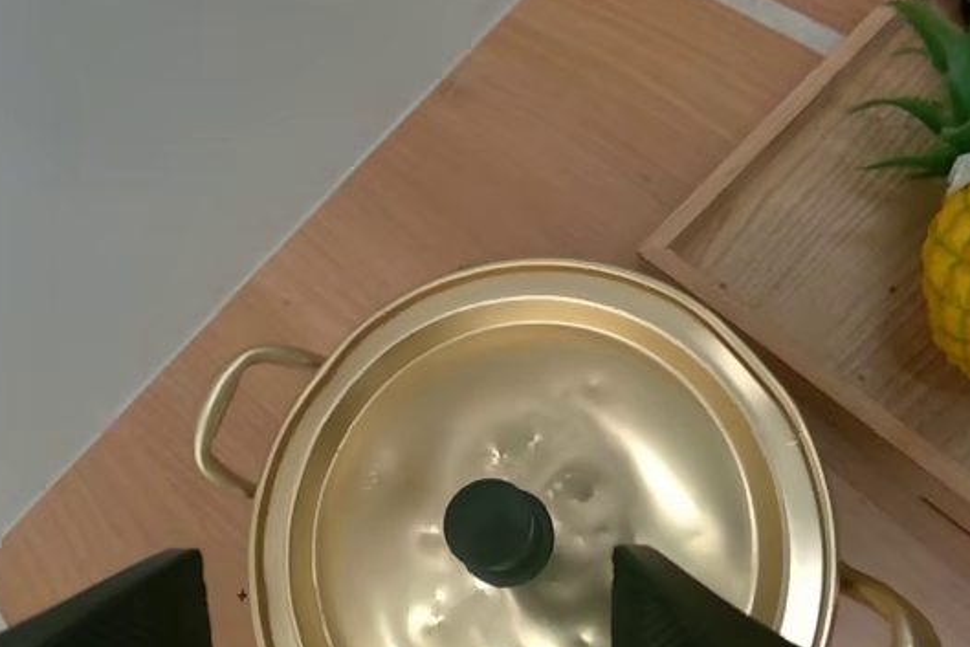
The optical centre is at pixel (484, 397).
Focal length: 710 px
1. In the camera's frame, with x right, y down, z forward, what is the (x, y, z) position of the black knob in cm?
(0.3, 3.3, 17.9)
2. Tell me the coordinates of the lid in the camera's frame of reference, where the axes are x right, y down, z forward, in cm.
(3.5, 0.5, 20.9)
